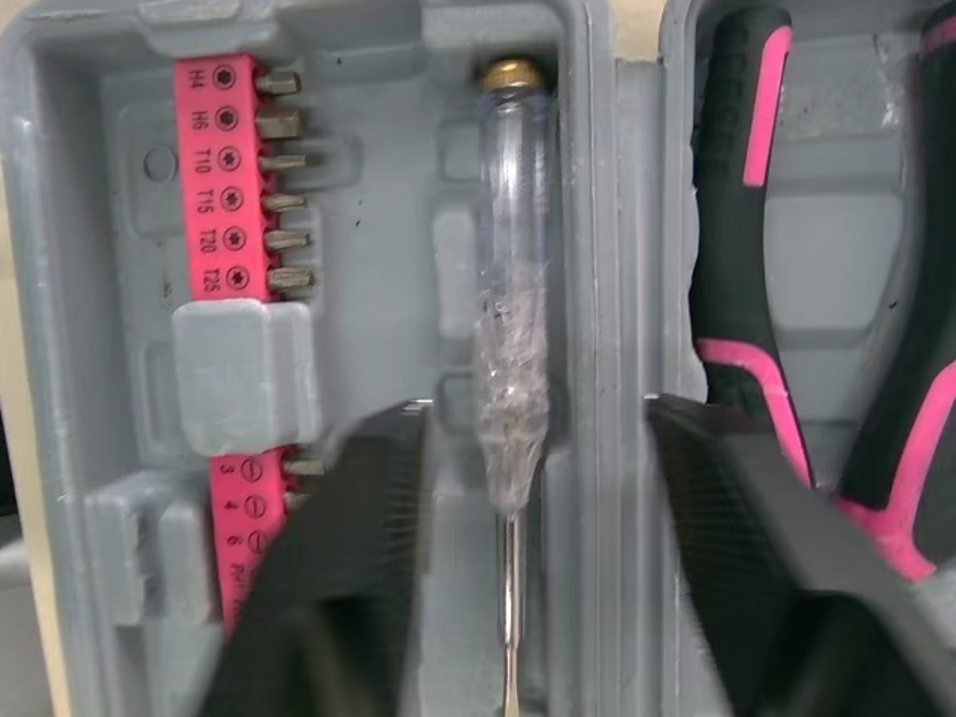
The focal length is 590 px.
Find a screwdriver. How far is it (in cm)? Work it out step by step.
Pixel: (516, 103)
Edge pixels: (475, 388), (547, 388)
Span in the image = 547 - 475 = 72 px
True span ≈ 1.4 cm
Distance = focal length · true span / span in the image = 590 · 1.4 / 72 = 11.5 cm
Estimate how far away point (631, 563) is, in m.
0.115
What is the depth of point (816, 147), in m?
0.112
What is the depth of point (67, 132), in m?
0.120
